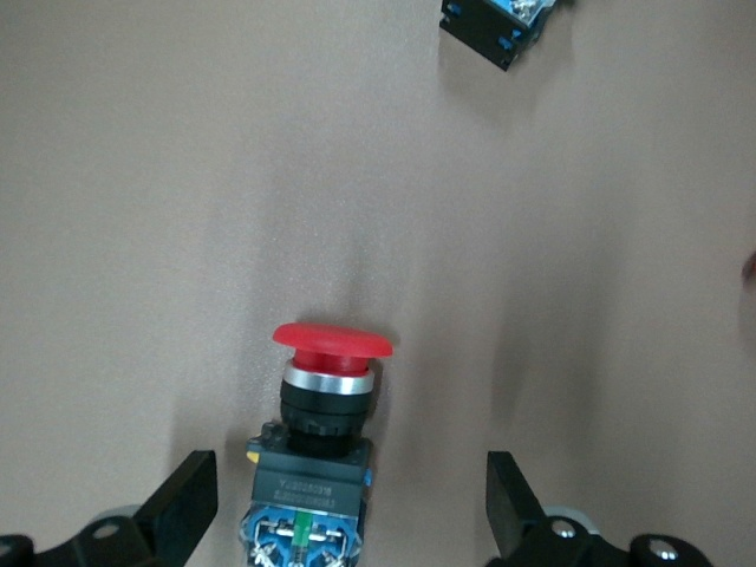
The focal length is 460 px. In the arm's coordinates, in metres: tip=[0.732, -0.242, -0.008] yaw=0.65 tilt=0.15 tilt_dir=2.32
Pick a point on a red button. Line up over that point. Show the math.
Red button: pixel (325, 414)
Spot straight below the gripper: (352, 461)
Error right in the image ≈ -0.007 m
Error up in the image ≈ 0.022 m
Image right, in the arm's axes = (cos(yaw), sin(yaw)) = (cos(0.65), sin(0.65)) = (0.796, 0.605)
Image up, in the arm's axes = (-sin(yaw), cos(yaw)) = (-0.605, 0.796)
Move = error right × image right + error up × image up = -0.007 × (0.796, 0.605) + 0.022 × (-0.605, 0.796) = (-0.019, 0.013) m
Target = tip + move = (0.732, -0.242) + (-0.019, 0.013) = (0.713, -0.229) m
Distance to move = √((-0.019)² + 0.013²) = 0.023 m
Already lined up (within 0.02 m)? 0.023 ≥ 0.02, so no
